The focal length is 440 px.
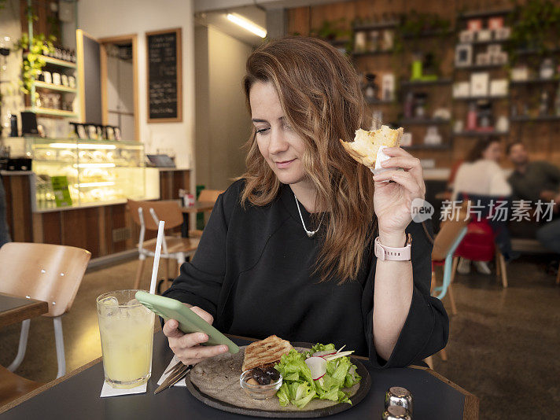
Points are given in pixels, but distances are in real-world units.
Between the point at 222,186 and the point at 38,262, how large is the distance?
517cm

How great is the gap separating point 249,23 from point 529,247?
4697 mm

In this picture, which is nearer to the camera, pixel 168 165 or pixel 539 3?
pixel 539 3

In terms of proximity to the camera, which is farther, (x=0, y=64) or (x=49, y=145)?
(x=0, y=64)

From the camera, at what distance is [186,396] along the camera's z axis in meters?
0.70

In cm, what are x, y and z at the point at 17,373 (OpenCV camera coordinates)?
(-138, 86, 227)

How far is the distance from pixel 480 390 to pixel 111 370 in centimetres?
216

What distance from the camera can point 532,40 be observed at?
88.3 inches

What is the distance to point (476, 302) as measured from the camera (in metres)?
3.72

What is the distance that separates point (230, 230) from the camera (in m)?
1.15

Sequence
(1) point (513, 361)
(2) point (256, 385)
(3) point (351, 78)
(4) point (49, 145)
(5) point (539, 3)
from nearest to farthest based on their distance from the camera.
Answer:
1. (2) point (256, 385)
2. (3) point (351, 78)
3. (5) point (539, 3)
4. (1) point (513, 361)
5. (4) point (49, 145)

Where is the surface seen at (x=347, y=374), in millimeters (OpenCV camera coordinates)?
(110, 271, 719)

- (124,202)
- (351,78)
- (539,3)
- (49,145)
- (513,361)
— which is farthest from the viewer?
(124,202)

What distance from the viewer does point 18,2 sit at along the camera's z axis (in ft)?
20.0

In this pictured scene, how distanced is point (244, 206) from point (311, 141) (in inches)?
11.1

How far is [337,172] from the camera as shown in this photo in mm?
1109

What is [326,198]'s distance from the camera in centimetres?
111

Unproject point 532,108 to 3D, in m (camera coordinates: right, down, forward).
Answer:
(1.32, -0.54, 2.32)

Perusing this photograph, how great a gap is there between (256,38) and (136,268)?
386 centimetres

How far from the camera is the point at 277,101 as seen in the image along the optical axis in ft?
3.32

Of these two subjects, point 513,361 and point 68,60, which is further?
point 68,60

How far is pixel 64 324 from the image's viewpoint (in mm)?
2999

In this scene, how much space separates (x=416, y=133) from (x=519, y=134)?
534 millimetres
